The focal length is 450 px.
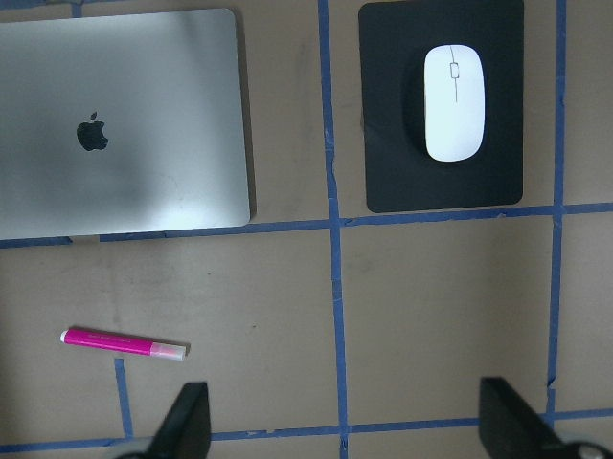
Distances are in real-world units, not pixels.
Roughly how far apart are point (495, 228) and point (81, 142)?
1.426ft

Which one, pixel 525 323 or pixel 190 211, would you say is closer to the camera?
pixel 190 211

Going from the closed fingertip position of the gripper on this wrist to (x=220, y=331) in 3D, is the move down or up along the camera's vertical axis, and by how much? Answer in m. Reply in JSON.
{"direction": "down", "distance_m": 0.052}

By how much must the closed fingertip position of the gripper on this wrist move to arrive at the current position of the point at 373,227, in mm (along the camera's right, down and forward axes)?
(57, -62, 309)

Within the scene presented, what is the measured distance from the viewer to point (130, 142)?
445 millimetres

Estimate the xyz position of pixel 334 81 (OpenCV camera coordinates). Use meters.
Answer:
(0.027, -0.149, 0.444)

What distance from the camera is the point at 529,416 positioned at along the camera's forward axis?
0.387 feet

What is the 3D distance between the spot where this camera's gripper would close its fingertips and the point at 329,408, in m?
0.374

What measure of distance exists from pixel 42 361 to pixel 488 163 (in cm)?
52.5

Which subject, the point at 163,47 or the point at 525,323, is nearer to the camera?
the point at 163,47

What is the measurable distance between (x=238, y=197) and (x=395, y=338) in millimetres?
229

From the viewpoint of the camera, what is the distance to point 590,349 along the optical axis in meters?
0.497

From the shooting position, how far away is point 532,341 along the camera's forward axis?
19.47 inches

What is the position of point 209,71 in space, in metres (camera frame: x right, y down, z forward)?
(-0.096, -0.157, 0.435)

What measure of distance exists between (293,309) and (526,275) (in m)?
0.255

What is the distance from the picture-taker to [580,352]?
1.633 feet

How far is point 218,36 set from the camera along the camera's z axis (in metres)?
0.429

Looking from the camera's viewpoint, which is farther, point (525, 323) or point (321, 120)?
point (525, 323)

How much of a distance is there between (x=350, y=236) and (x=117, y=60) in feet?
0.952

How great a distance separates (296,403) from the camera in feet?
1.652

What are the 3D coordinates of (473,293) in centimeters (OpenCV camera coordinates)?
(18.1, 6.8, 48.4)

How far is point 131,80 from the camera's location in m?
0.436

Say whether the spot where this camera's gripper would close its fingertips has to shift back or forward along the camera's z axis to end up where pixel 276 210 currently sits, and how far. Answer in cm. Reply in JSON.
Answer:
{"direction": "forward", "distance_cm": 30.4}

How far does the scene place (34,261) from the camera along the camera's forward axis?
468mm

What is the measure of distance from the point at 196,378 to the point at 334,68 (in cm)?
36.3
